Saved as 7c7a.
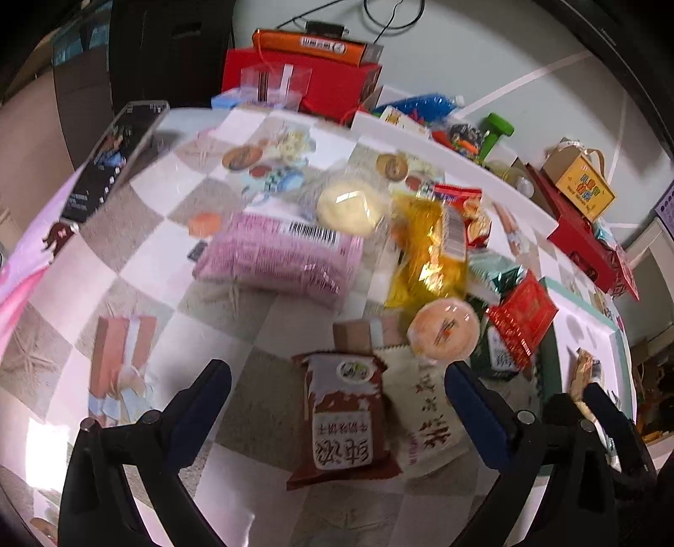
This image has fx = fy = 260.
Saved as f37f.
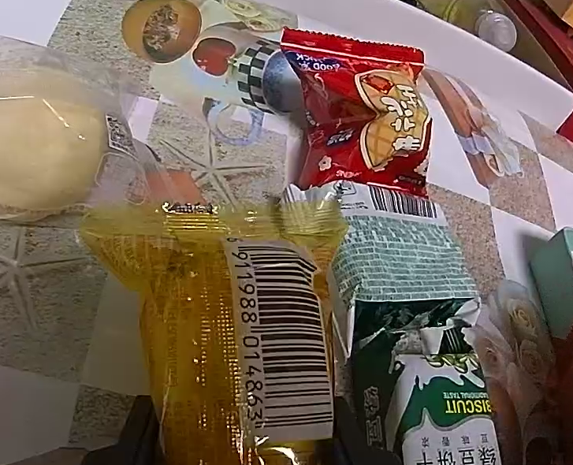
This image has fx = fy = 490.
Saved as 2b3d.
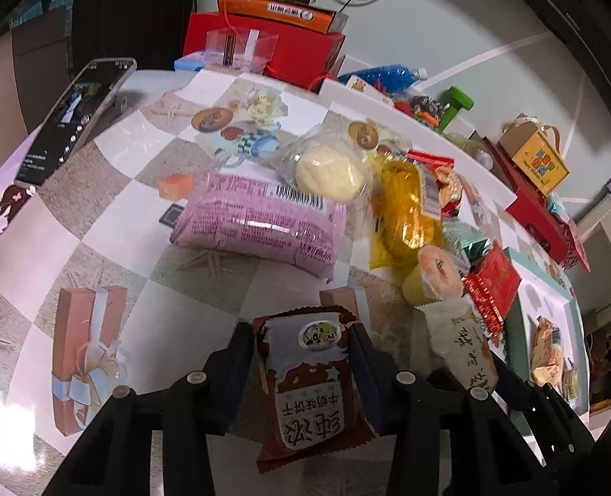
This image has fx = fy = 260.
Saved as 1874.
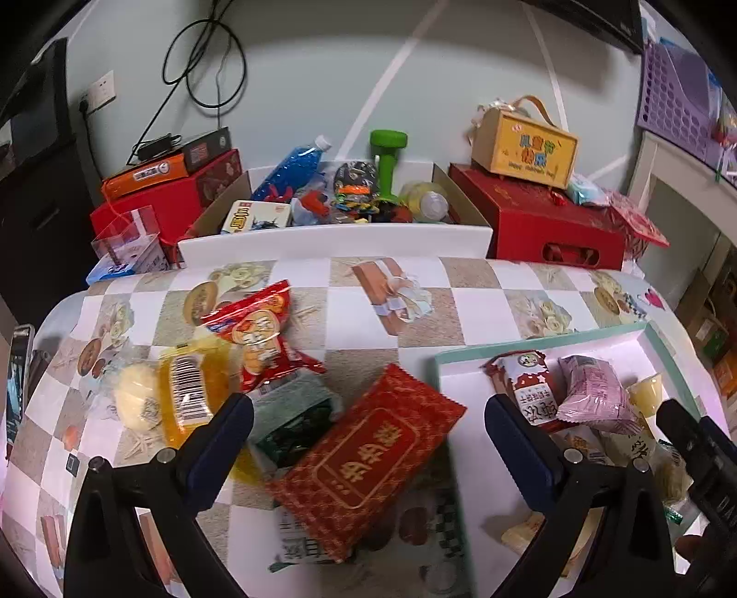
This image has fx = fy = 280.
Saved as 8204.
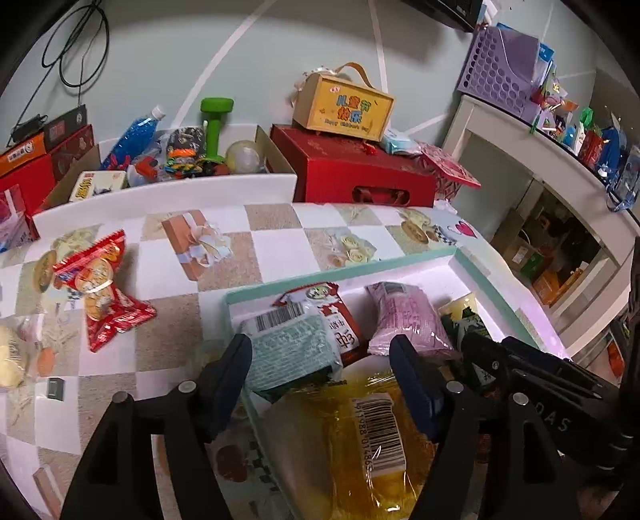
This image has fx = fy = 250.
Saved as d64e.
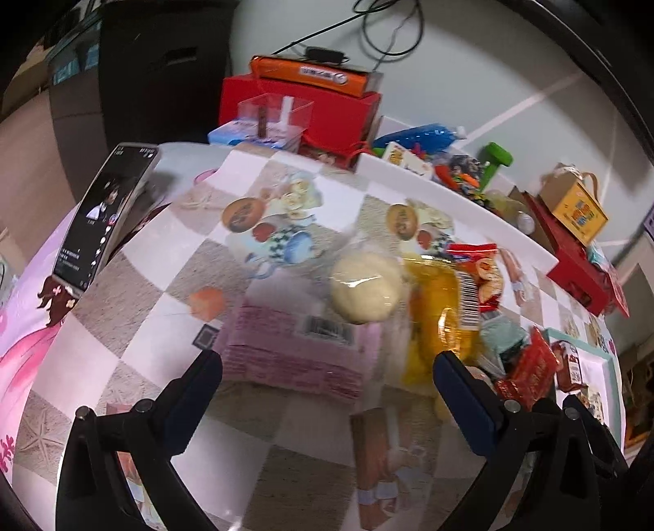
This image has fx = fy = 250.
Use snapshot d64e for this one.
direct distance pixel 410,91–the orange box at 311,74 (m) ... 0.27
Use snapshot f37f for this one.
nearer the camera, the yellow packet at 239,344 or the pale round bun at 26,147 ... yellow packet
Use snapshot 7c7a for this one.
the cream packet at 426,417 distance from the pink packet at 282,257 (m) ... 0.13
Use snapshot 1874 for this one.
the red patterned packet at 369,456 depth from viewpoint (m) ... 0.14
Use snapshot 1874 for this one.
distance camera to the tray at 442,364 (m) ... 0.21
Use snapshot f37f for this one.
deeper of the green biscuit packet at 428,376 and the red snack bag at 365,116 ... red snack bag
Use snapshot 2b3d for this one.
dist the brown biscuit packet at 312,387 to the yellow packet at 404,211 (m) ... 0.14
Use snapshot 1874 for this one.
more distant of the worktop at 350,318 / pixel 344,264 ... pixel 344,264
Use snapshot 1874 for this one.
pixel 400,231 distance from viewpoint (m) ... 0.32
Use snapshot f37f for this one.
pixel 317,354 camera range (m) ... 0.10
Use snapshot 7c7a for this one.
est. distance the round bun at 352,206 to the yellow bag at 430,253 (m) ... 0.07
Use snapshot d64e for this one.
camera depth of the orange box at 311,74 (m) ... 0.34
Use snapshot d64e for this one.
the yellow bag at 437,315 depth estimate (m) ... 0.17
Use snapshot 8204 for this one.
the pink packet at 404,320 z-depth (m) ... 0.16
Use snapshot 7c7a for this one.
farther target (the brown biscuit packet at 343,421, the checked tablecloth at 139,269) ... checked tablecloth
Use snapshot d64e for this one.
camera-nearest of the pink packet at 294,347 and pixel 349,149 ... pink packet at 294,347
